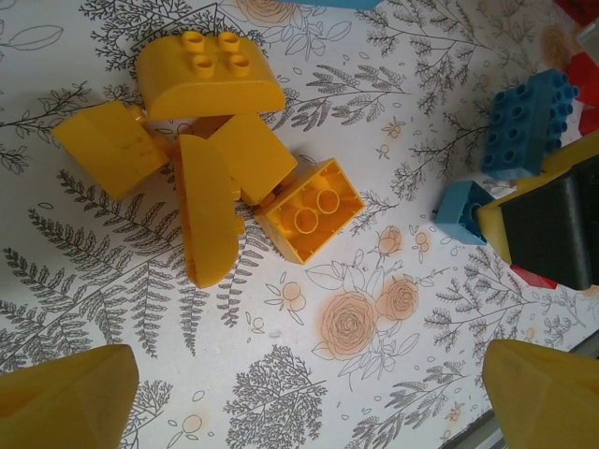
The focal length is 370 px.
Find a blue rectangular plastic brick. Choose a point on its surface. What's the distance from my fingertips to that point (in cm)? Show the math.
Where the fingertips would meet: at (309, 358), depth: about 9.4 cm
Blue rectangular plastic brick: at (529, 116), depth: about 24.2 cm
Forward = object depth - fingertip depth = 24.2 - 9.4 = 14.8 cm
Right of the fingertips: about 15.0 cm
Down from the fingertips: about -10.7 cm
Distance = sqrt(forward^2 + right^2 + down^2) = sqrt(14.8^2 + 15.0^2 + (-10.7)^2) = 23.6 cm
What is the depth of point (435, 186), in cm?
24.8
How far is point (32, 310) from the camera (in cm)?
15.1
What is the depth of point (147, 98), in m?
0.15
